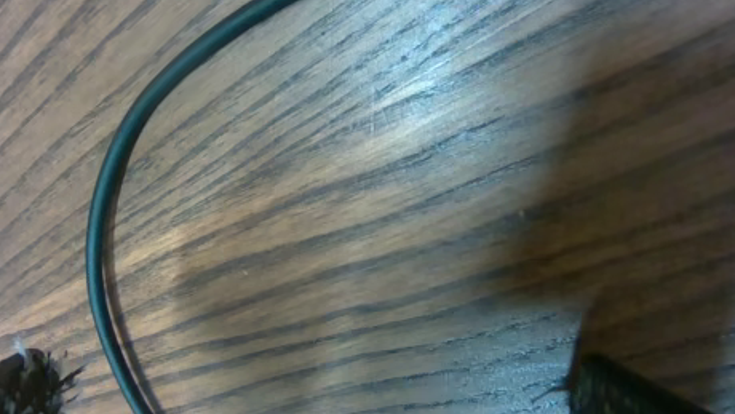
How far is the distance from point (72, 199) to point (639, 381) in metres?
0.132

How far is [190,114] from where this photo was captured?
114 mm

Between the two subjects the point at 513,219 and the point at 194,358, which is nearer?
the point at 513,219

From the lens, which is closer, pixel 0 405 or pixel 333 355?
pixel 0 405

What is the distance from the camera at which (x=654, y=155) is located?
9.0 centimetres

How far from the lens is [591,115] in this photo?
0.091 meters

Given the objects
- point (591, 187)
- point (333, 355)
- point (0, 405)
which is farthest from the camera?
point (333, 355)

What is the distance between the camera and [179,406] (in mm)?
139

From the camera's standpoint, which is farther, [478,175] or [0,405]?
[478,175]

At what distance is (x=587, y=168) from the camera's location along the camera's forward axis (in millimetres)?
94

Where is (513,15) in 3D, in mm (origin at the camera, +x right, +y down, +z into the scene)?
(25, -33, 90)

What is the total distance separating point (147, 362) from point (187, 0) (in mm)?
95

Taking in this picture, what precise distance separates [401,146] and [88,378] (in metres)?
0.118

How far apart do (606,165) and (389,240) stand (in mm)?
42

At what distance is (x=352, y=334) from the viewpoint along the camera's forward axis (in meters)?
0.117

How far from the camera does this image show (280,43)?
0.103 meters

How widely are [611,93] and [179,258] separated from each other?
0.326 ft

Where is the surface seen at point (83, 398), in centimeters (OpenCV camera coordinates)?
(-8.6, 5.8, 15.0)

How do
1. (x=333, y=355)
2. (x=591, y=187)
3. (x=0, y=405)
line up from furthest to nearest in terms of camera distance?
(x=333, y=355) > (x=591, y=187) > (x=0, y=405)

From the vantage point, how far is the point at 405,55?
0.097 metres

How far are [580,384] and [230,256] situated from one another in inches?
3.02

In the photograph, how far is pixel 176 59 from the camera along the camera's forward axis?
0.107 meters

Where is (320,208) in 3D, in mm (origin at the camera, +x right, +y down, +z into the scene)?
(-10, 0, 111)
